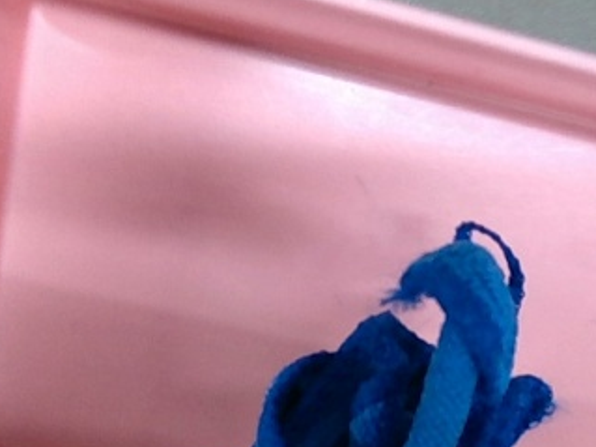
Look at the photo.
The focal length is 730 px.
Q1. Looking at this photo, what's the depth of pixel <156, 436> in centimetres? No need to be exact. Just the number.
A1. 27

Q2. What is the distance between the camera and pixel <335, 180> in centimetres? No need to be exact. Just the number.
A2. 25

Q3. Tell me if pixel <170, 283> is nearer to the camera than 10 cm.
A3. No

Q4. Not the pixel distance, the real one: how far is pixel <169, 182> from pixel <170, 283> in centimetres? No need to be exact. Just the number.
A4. 4

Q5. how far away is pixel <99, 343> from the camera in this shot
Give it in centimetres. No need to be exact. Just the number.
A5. 27

